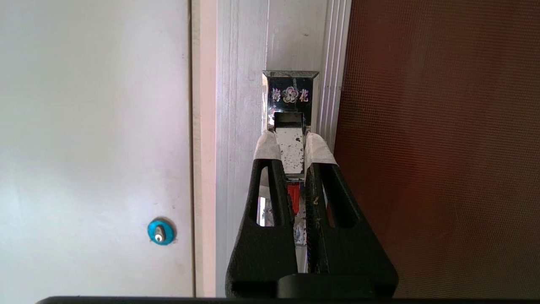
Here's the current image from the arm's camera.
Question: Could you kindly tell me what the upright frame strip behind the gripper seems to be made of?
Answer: It seems to be made of metal, perhaps aluminium.

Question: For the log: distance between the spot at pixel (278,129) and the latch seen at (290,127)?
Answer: 0.007 meters

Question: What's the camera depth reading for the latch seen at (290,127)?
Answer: 0.140 meters

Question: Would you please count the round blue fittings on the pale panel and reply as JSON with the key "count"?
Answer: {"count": 1}

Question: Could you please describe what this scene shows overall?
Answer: A black two-fingered gripper with whitish tips is reaching towards a shiny fitting on a pale metal frame. A plain pale panel with a small round blue-and-metal fitting is on the left, and a dark reddish-brown mesh-like surface is on the right.

